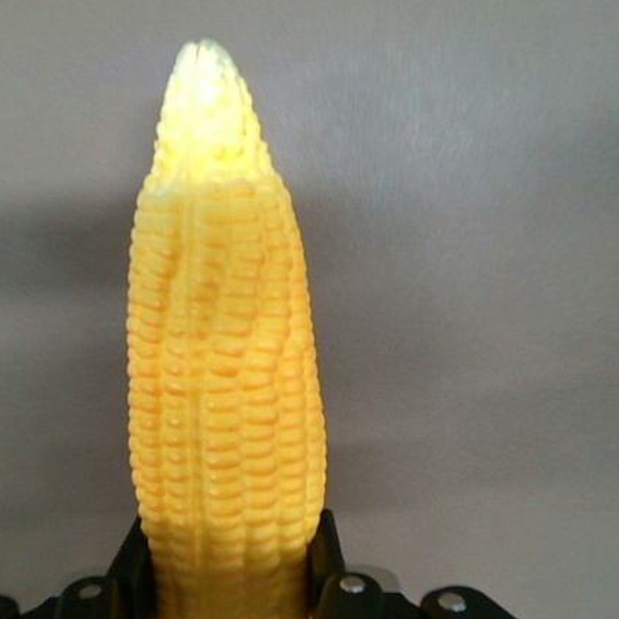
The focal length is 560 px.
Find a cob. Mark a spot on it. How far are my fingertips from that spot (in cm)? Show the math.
Where the fingertips would meet: at (236, 537), depth ≈ 16.4 cm
Cob: at (226, 421), depth ≈ 12.5 cm
Forward = object depth − fingertip depth = 12.5 − 16.4 = -3.9 cm
Right of the fingertips ≈ 0.0 cm
Down from the fingertips ≈ -4.0 cm
Distance = √(forward² + right² + down²) = √((-3.9)² + 0.0² + (-4.0)²) = 5.6 cm
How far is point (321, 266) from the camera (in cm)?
16.6
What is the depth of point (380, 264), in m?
0.167
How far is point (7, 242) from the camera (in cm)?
16.2
